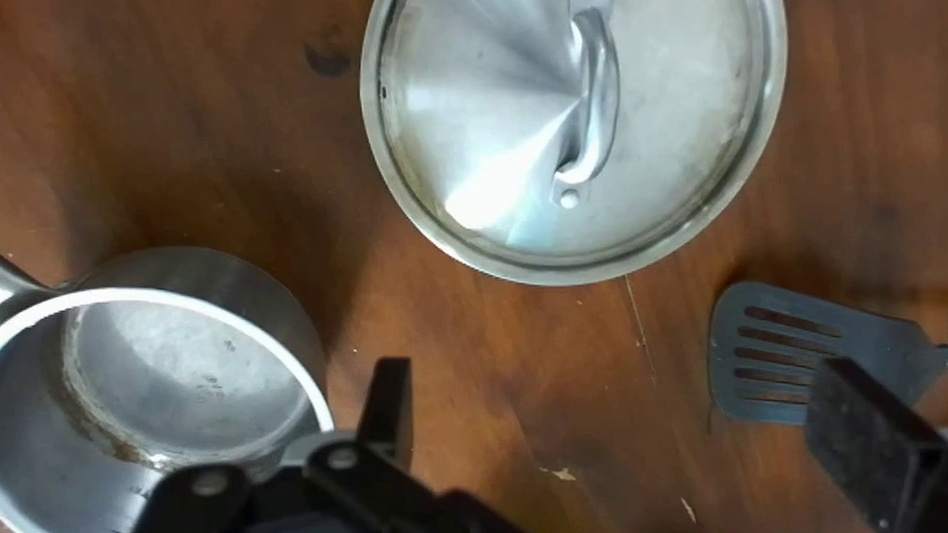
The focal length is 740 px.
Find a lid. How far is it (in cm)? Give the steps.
Pixel: (479, 84)
Opposite edges: (362, 110), (778, 110)
Size in pixels = 778 - 362 = 416 px
True size ≈ 19.6 cm
Depth = focal length × true size / size in pixels = 740 × 19.6 / 416 = 34.9 cm
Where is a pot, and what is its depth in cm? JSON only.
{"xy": [258, 286], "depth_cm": 34.2}
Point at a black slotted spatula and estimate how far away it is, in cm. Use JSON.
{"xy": [760, 345], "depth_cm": 41.0}
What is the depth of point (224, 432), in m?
0.407
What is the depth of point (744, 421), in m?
0.443
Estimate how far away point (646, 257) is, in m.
0.384
